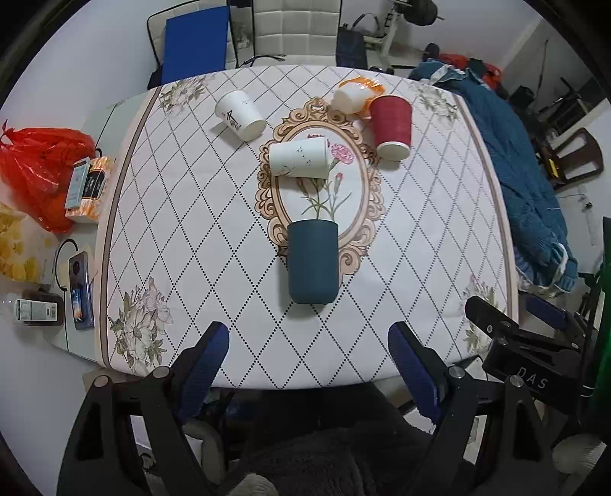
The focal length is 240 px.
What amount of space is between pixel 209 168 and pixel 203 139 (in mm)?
77

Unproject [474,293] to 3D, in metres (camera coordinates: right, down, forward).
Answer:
(0.318, 0.066, 0.358)

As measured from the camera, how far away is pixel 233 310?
0.330 metres

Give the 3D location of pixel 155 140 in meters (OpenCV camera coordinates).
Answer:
(-0.322, -0.251, 0.374)

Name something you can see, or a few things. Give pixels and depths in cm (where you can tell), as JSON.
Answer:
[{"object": "dark teal cup", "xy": [313, 263], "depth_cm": 29.1}, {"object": "red plastic bag", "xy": [41, 171]}, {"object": "red ribbed cup", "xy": [392, 126], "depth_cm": 33.4}, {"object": "phone", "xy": [80, 292]}, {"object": "table", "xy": [214, 213], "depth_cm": 35.4}, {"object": "white paper cup", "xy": [240, 114], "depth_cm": 33.1}]

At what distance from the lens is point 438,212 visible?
38.0 centimetres

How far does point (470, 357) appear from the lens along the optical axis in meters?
0.336

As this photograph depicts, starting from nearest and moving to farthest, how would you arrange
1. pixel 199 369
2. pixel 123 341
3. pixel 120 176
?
pixel 199 369 < pixel 123 341 < pixel 120 176

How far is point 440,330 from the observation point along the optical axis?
1.120 ft

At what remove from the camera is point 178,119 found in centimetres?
38.6

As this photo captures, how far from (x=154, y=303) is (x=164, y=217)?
14.7 centimetres

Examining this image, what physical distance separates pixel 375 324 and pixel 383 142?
0.299m

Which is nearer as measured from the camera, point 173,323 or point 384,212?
point 173,323

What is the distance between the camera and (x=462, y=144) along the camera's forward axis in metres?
0.421

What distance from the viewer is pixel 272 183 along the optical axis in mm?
368

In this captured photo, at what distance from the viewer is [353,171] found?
0.382 meters

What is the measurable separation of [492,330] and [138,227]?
0.495 meters

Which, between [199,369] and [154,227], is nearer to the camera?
[199,369]
